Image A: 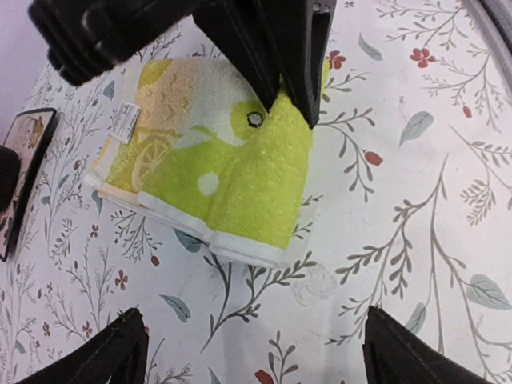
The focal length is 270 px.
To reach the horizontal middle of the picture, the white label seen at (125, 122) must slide right.
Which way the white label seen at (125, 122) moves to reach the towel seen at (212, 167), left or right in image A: right.
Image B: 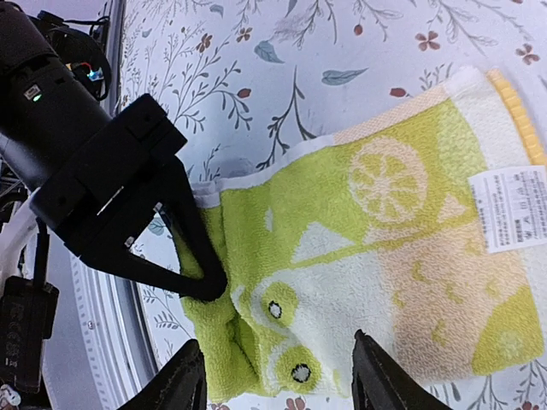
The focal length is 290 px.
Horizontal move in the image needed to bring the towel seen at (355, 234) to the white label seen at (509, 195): right.
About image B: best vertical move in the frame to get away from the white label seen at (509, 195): down
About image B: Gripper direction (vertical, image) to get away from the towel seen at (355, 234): down.
